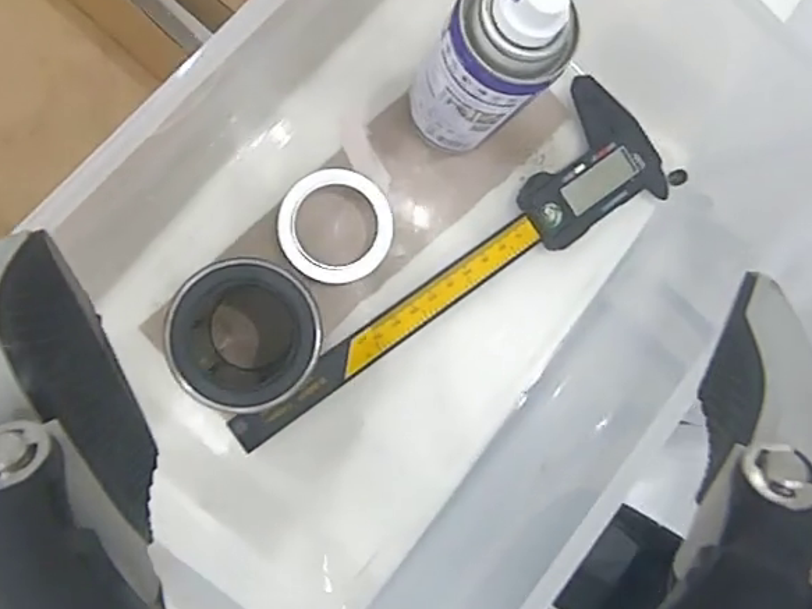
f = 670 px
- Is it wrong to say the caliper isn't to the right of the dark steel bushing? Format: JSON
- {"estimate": "yes"}
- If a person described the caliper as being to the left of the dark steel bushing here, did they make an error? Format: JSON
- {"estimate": "yes"}
